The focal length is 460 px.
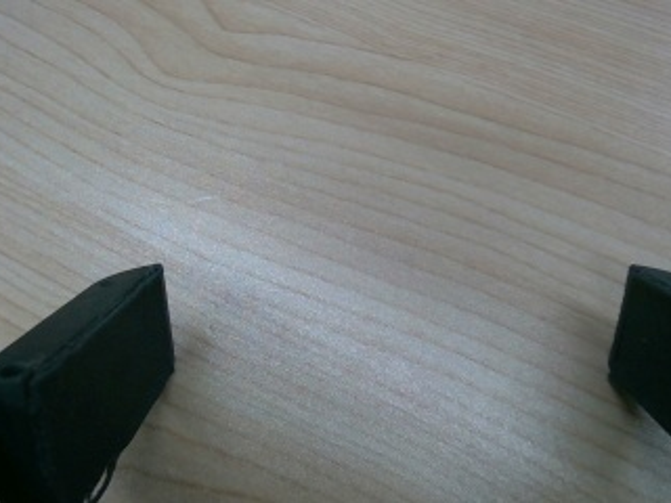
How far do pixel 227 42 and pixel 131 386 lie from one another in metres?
0.111

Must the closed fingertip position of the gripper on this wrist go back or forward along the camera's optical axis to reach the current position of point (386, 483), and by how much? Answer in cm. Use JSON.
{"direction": "back", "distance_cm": 2.5}

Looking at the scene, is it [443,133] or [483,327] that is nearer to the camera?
[483,327]

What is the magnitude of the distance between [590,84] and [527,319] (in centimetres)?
7.7

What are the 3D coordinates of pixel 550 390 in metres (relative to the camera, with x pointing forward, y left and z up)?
(0.093, -0.045, -0.029)

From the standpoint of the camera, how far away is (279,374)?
0.097 metres

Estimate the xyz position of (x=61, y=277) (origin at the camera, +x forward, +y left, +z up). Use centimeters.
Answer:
(10.9, 6.4, -0.6)

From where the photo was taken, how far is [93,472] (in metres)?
0.065

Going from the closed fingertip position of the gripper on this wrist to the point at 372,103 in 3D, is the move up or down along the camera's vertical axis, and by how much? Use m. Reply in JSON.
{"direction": "up", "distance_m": 0.049}

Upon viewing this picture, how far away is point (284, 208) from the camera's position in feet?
0.377

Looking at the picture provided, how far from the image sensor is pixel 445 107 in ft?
0.419

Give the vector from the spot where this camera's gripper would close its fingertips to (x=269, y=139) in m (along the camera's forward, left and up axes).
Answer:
(0.013, 0.030, 0.037)

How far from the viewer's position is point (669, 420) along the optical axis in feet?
0.231

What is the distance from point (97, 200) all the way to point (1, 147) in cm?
3.5

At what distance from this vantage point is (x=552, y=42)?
0.138m

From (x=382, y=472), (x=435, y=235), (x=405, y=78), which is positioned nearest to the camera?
(x=382, y=472)

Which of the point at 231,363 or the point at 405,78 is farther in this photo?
the point at 405,78

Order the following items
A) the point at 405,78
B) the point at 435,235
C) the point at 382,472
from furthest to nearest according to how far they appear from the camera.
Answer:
the point at 405,78, the point at 435,235, the point at 382,472

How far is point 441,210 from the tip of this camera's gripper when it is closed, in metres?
0.022

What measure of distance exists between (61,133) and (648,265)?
0.513 feet

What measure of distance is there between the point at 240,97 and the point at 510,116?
0.253 feet

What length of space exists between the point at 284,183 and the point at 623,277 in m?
0.085

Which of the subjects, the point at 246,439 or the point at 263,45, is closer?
the point at 246,439

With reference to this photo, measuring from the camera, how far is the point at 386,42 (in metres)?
0.140

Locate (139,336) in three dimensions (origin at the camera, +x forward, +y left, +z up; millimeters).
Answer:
(75, 32, -14)

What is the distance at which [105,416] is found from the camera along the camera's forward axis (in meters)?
0.067

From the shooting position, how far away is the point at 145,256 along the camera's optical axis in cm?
11.0
